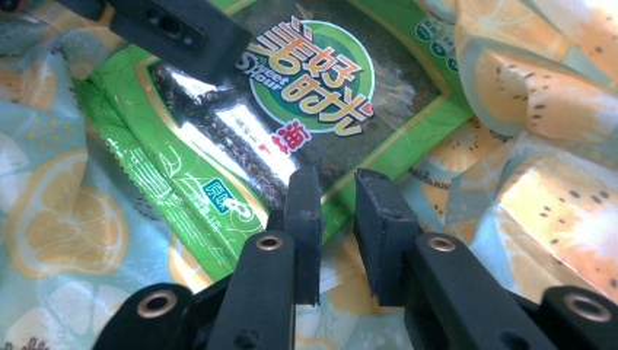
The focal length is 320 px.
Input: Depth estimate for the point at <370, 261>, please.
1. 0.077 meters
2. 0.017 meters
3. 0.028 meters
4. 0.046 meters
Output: 1
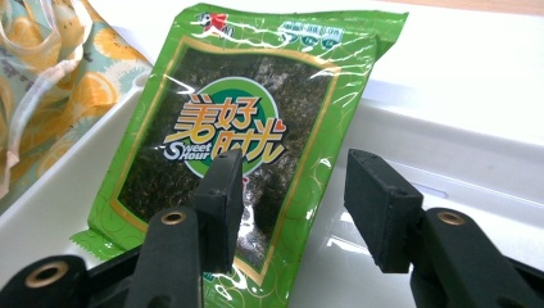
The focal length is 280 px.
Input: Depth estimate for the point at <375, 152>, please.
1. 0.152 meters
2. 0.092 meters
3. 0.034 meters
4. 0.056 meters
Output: 1
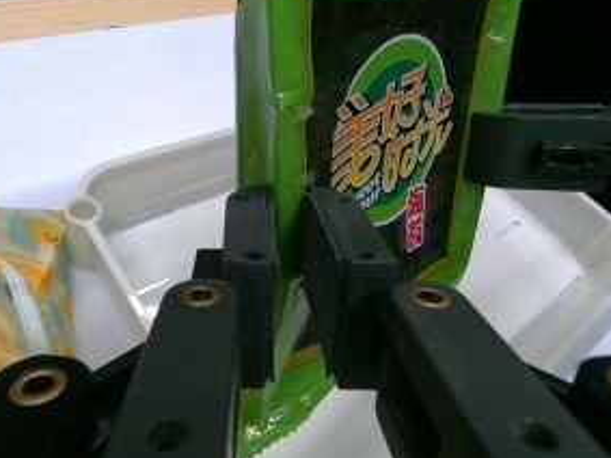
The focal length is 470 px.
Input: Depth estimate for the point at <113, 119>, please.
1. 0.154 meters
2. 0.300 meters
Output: 2
